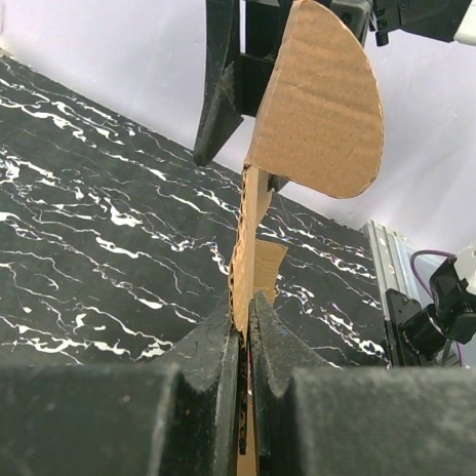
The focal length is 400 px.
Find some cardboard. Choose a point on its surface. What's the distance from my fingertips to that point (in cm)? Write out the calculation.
Where the fingertips would meet: at (245, 300), depth ≈ 14.9 cm
Cardboard: at (317, 135), depth ≈ 11.3 cm
Forward = object depth - fingertip depth = 11.3 - 14.9 = -3.6 cm
Right of the fingertips ≈ 2.1 cm
Down from the fingertips ≈ -5.1 cm
Straight-line distance = sqrt(forward^2 + right^2 + down^2) = sqrt((-3.6)^2 + 2.1^2 + (-5.1)^2) = 6.6 cm
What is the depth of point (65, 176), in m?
0.515
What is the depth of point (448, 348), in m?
0.591
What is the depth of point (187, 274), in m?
0.500
